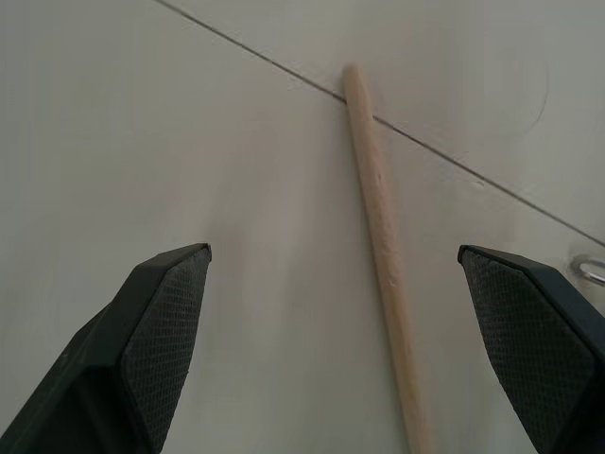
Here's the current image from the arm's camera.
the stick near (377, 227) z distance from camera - 13.5 cm
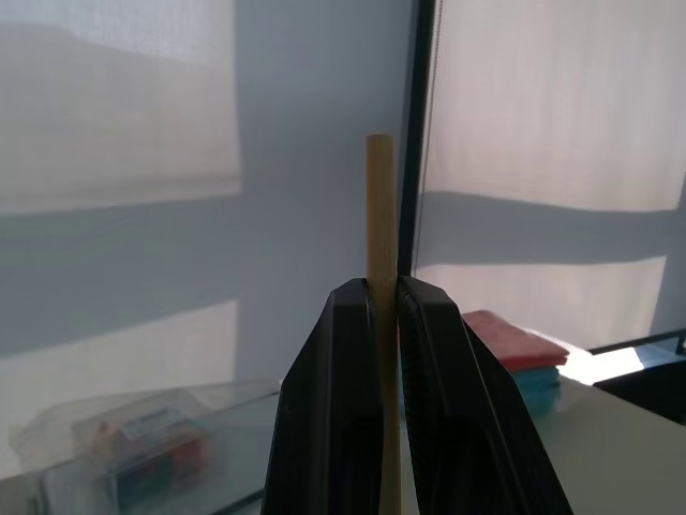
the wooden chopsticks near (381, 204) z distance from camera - 10.2 cm
